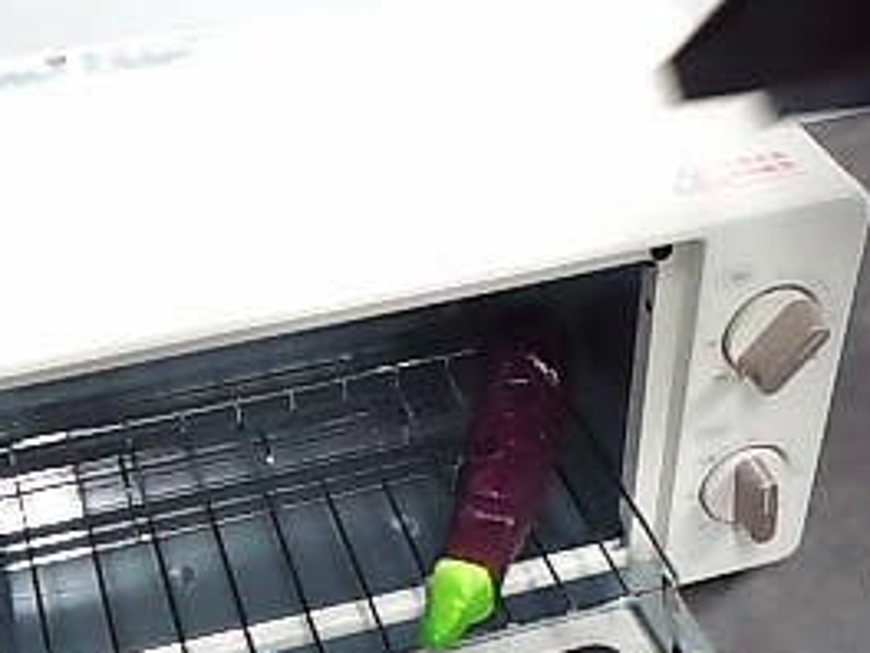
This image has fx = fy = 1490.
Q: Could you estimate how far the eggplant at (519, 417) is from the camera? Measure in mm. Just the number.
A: 552
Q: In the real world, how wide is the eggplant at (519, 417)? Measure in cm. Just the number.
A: 3.2
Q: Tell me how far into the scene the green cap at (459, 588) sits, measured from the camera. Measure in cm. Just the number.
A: 52.1
